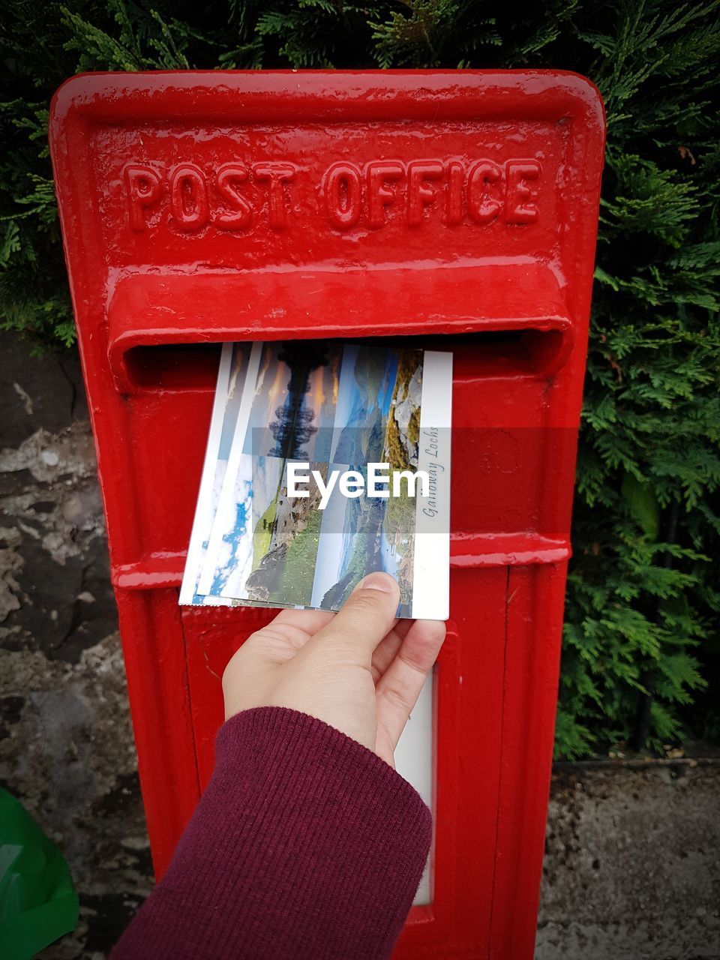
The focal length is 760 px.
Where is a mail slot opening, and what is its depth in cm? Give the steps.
Position in the image: (466, 355)
Endpoints: (127, 367), (565, 348)
Size in pixels = √((565 - 127)² + (367 - 348)²) = 438 px
Physical size ≈ 21.9 cm
Depth = focal length × physical size / size in pixels = 760 × 21.9 / 438 = 38.0 cm
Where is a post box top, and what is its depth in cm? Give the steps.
Position in the image: (326, 201)
Endpoints: (61, 208), (595, 197)
Size in pixels = √((595 - 61)² + (208 - 197)²) = 534 px
Physical size ≈ 23.8 cm
Depth = focal length × physical size / size in pixels = 760 × 23.8 / 534 = 33.9 cm
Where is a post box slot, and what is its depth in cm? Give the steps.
Position in the image: (346, 312)
Endpoints: (112, 324), (565, 308)
Size in pixels = √((565 - 112)² + (324 - 308)²) = 453 px
Physical size ≈ 20.2 cm
Depth = focal length × physical size / size in pixels = 760 × 20.2 / 453 = 33.9 cm
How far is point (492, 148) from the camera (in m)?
0.342
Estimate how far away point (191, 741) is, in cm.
44.0
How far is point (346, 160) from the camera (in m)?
0.340
